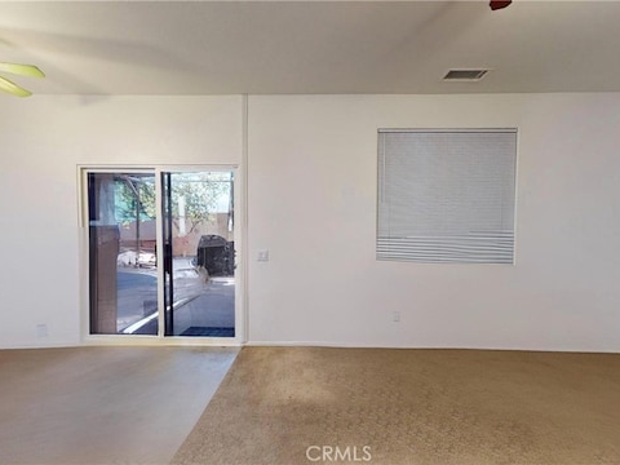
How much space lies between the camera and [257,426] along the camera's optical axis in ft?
7.62

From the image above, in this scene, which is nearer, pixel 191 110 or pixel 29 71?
pixel 29 71

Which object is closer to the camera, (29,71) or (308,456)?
(308,456)

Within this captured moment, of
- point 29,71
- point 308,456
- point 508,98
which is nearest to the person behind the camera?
point 308,456

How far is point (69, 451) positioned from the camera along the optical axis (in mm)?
2117

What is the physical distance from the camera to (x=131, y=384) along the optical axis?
294cm

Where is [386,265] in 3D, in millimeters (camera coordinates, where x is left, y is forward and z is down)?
(-868, 3739, 370)

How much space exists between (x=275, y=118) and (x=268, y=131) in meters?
0.17

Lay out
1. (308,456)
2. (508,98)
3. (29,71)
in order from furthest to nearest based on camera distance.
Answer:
(508,98)
(29,71)
(308,456)

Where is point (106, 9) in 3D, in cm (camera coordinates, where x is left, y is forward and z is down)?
(132, 218, -145)

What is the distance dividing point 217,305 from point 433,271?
98.7 inches

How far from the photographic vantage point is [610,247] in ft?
11.6

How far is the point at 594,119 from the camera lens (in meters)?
3.52

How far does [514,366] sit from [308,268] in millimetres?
2299

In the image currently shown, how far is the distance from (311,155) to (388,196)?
973 mm

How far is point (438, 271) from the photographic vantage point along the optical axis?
371cm

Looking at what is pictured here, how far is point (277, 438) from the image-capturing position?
7.22 feet

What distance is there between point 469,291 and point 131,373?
3554 millimetres

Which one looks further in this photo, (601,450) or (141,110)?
(141,110)

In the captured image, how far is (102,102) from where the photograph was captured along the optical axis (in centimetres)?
372

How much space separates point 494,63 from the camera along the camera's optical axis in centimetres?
289

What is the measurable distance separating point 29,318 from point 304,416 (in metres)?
3.39

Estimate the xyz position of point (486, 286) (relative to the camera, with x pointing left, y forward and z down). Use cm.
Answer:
(-196, 368, 60)
